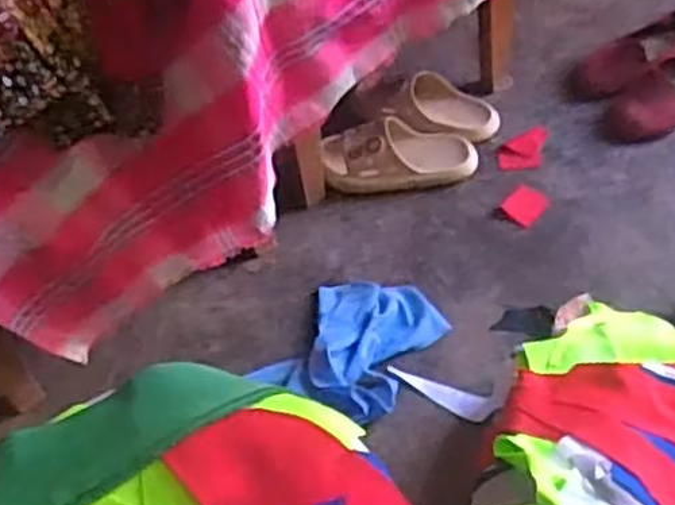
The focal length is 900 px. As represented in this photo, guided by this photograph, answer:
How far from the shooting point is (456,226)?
3.889 ft

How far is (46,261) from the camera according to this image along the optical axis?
0.929m

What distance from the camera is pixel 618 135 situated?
126.7 centimetres

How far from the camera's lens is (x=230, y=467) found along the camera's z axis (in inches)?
20.82

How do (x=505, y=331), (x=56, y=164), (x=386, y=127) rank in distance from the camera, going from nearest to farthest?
(x=56, y=164) < (x=505, y=331) < (x=386, y=127)

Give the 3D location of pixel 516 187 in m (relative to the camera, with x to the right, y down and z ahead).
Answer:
(0.244, -0.089, 1.219)

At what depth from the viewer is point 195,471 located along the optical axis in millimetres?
530

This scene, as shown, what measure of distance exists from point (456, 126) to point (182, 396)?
2.626 ft

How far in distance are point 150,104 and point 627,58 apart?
0.713 m

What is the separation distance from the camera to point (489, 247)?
116.2cm

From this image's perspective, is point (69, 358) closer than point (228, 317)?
Yes

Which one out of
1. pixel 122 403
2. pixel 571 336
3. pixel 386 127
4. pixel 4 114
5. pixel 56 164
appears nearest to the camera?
pixel 122 403

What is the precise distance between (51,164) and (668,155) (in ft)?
2.716

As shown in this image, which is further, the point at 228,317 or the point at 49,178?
the point at 228,317

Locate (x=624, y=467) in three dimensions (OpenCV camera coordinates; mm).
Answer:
(265, 199, 821)

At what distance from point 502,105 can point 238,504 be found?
3.066ft

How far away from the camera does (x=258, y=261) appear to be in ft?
3.769

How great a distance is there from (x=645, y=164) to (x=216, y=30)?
68.7 centimetres

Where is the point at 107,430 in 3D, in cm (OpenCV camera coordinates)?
(-14.1, 10.9, 55.4)

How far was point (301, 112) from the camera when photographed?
3.100ft

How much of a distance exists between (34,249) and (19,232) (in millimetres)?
25

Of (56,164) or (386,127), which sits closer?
(56,164)

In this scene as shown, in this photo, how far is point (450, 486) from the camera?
2.972 feet
